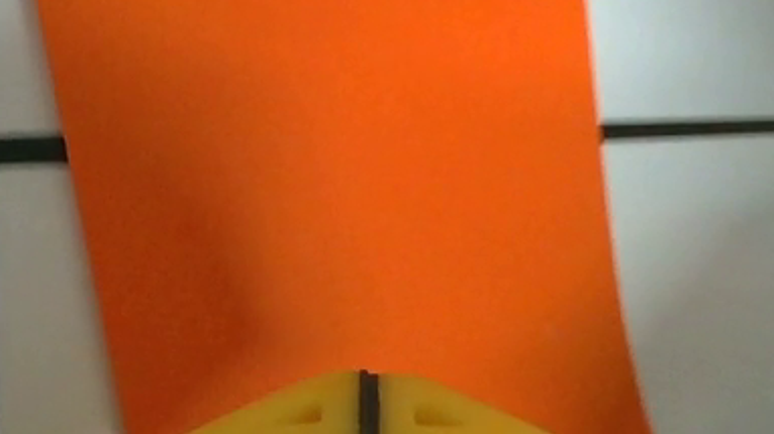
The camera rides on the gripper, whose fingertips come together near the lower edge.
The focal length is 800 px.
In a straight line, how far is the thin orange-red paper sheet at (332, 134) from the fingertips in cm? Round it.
4 centimeters
